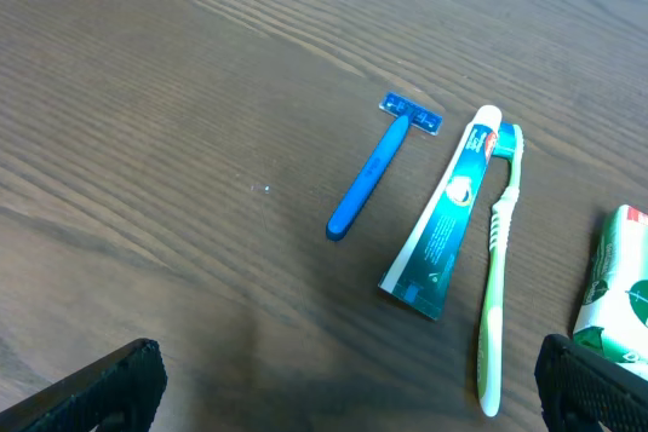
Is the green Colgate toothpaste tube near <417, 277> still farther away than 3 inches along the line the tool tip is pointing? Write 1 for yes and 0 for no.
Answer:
1
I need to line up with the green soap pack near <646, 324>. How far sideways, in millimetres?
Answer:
right: 144
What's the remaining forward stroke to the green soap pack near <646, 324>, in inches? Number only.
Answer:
2.8
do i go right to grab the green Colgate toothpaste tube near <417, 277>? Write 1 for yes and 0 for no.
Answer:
1
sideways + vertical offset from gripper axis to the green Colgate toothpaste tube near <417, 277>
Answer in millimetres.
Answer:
right: 39, then down: 42
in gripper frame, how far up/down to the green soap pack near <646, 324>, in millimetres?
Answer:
down: 52
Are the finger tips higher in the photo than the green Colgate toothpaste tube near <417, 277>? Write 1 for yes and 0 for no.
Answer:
0
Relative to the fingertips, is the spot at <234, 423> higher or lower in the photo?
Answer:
lower
